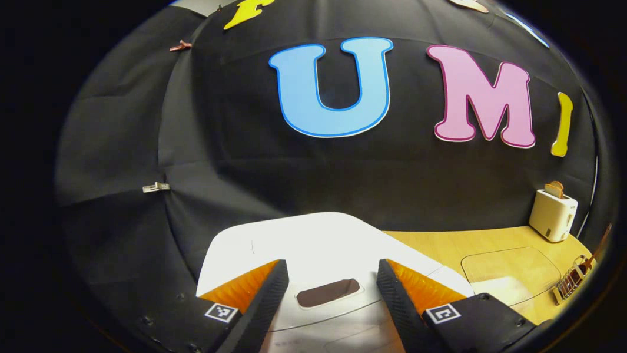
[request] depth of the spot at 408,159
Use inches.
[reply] 17.4
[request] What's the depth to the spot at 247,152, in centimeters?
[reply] 58.9
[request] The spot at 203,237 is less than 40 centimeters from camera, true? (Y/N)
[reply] N
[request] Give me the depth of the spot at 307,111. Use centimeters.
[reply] 48.2
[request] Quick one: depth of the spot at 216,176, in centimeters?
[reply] 64.7
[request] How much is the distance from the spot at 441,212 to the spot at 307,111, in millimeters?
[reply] 509
